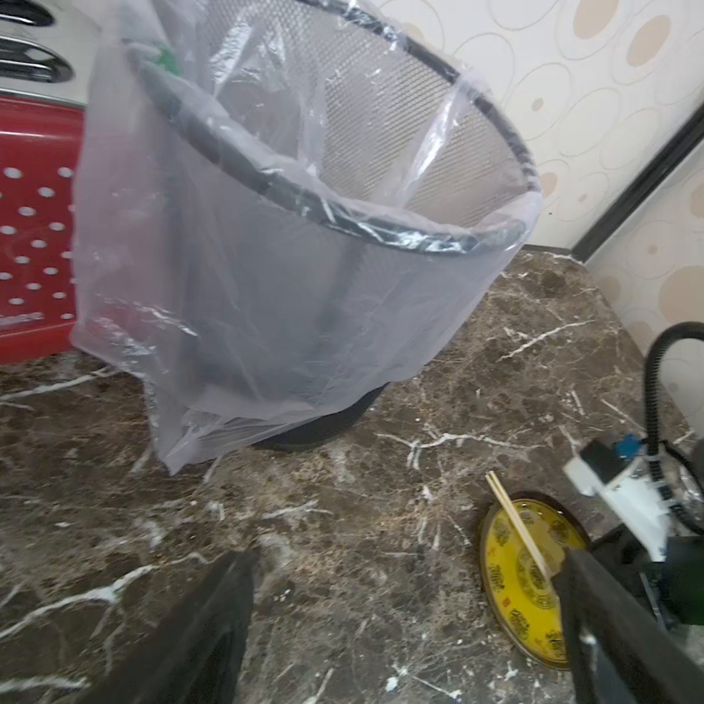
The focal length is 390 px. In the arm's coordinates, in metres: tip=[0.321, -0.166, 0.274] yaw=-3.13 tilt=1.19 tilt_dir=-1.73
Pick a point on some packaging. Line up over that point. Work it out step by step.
Packaging: pixel (309, 196)
Going straight down, the gripper lands at: (264, 654)
Error right in the image ≈ -0.042 m, after correcting for the viewing angle (in raw pixels, the point is right of the landing spot)
Error up in the image ≈ 0.115 m
Image right, in the arm's axes = (cos(yaw), sin(yaw)) = (cos(-3.13), sin(-3.13)) = (-1.000, -0.012)
Image up, in the arm's axes = (-sin(yaw), cos(yaw)) = (0.012, -1.000)
Move = error right × image right + error up × image up = -0.042 × (-1.000, -0.012) + 0.115 × (0.012, -1.000) = (0.043, -0.114) m
New position = tip + move = (0.321, -0.166) + (0.043, -0.114) = (0.364, -0.280) m
Distance to move = √(0.043² + (-0.114)²) = 0.122 m
Lined up already (within 0.02 m)? 0.122 ≥ 0.02, so no
